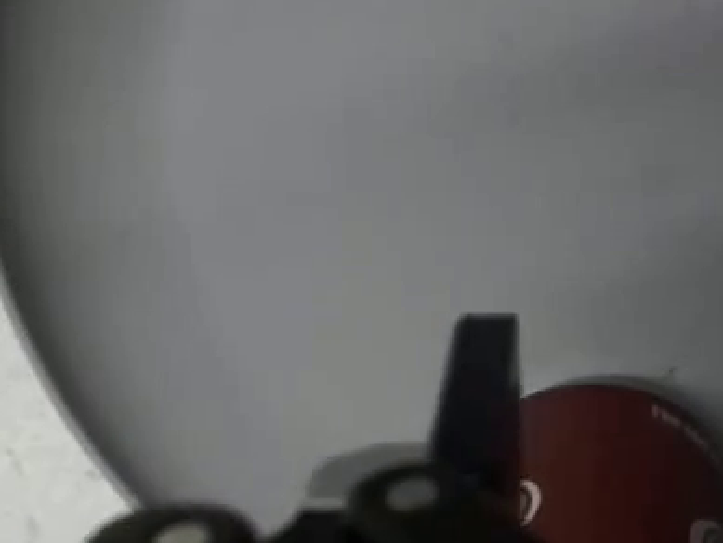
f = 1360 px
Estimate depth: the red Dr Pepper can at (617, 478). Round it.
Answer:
Approx. 25 centimeters.
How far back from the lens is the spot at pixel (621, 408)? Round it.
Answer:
Approx. 27 centimeters.
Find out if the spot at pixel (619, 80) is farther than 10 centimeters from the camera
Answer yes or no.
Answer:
Yes.
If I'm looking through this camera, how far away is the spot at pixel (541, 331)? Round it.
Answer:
Approx. 28 centimeters.
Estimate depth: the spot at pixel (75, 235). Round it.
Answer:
Approx. 29 centimeters.
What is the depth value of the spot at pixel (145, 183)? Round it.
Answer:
Approx. 28 centimeters.
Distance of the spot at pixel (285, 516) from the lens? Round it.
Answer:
Approx. 31 centimeters.
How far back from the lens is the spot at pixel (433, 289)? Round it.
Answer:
Approx. 28 centimeters.
